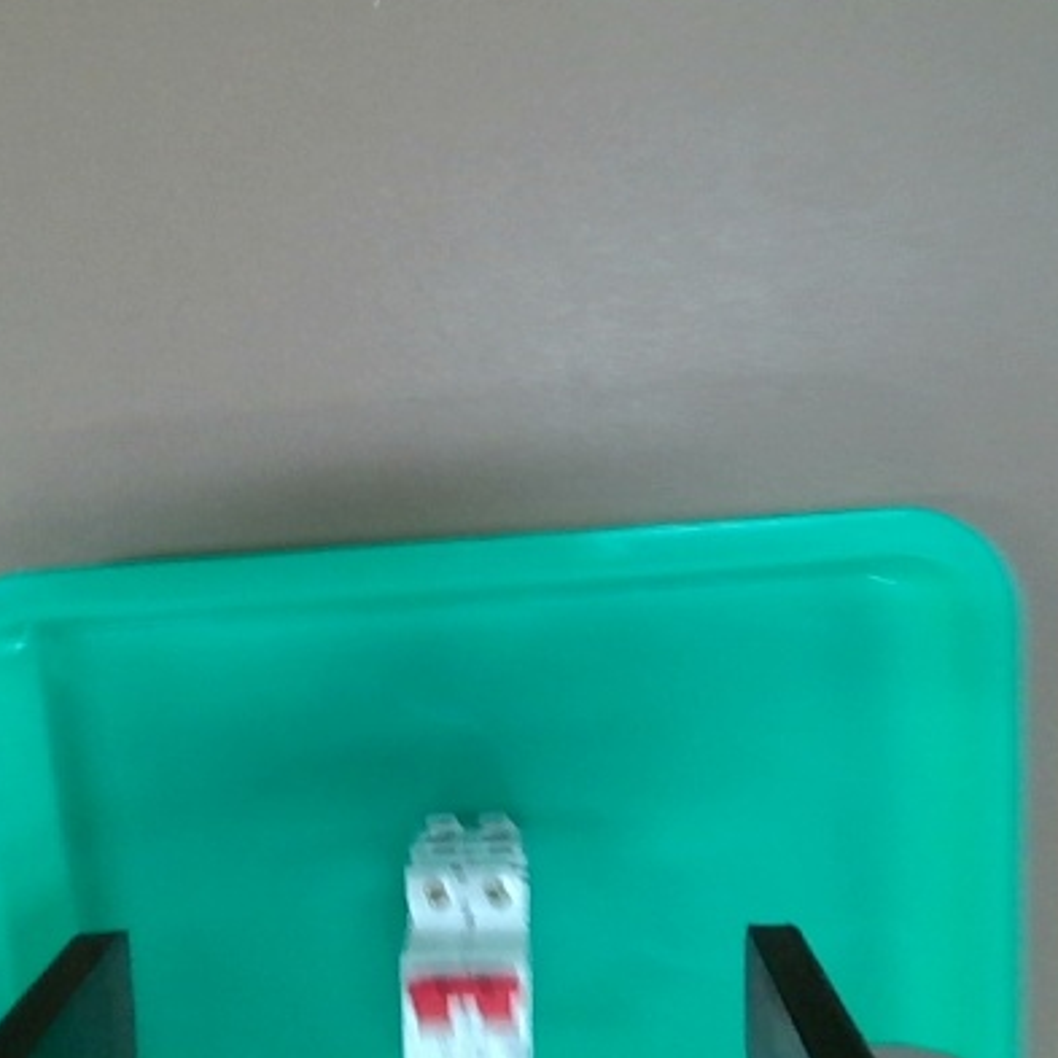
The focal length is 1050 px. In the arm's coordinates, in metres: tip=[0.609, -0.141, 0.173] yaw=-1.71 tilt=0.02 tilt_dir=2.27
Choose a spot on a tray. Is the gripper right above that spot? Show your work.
Tray: pixel (448, 563)
Spot straight below the gripper: (477, 681)
Offset right in the picture ≈ -0.007 m
Offset up in the picture ≈ 0.040 m
Picture right, in the arm's axes = (cos(yaw), sin(yaw)) = (cos(-1.71), sin(-1.71)) = (-0.139, -0.990)
Picture up, in the arm's axes = (-sin(yaw), cos(yaw)) = (0.990, -0.139)
Move = offset right × picture right + offset up × picture up = -0.007 × (-0.139, -0.990) + 0.040 × (0.990, -0.139) = (0.041, 0.001) m
Target = tip + move = (0.609, -0.141) + (0.041, 0.001) = (0.650, -0.140) m
Distance to move = √(0.041² + 0.001²) = 0.041 m
Lined up (within 0.02 m)? 0.041 ≥ 0.02, so no
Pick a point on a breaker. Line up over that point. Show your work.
Breaker: pixel (467, 994)
Spot straight below the gripper: (477, 681)
Offset right in the picture ≈ -0.001 m
Offset up in the picture ≈ -0.073 m
Picture right, in the arm's axes = (cos(yaw), sin(yaw)) = (cos(-1.71), sin(-1.71)) = (-0.139, -0.990)
Picture up, in the arm's axes = (-sin(yaw), cos(yaw)) = (0.990, -0.139)
Move = offset right × picture right + offset up × picture up = -0.001 × (-0.139, -0.990) + (-0.073) × (0.990, -0.139) = (-0.072, 0.011) m
Target = tip + move = (0.609, -0.141) + (-0.072, 0.011) = (0.537, -0.130) m
Distance to move = √((-0.072)² + 0.011²) = 0.073 m
Lined up already (within 0.02 m)? 0.073 ≥ 0.02, so no
